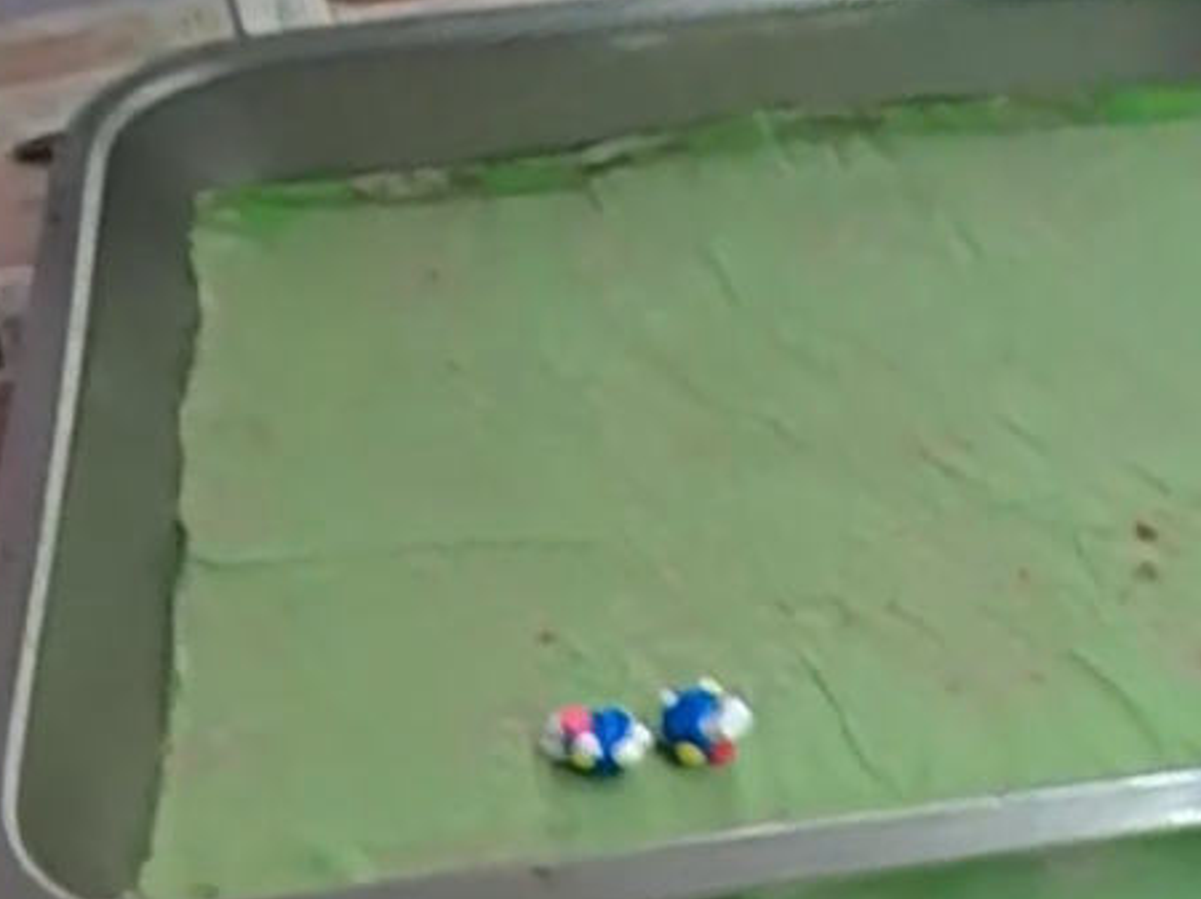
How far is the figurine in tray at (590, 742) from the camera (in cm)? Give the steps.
Edge pixels: (540, 741), (655, 741)
Actual size ≈ 2.4 cm
Size in pixels = 655 - 540 = 115 px
Focal length ≈ 1790 px
Depth = focal length · actual size / size in pixels = 1790 · 2.4 / 115 = 37.4 cm
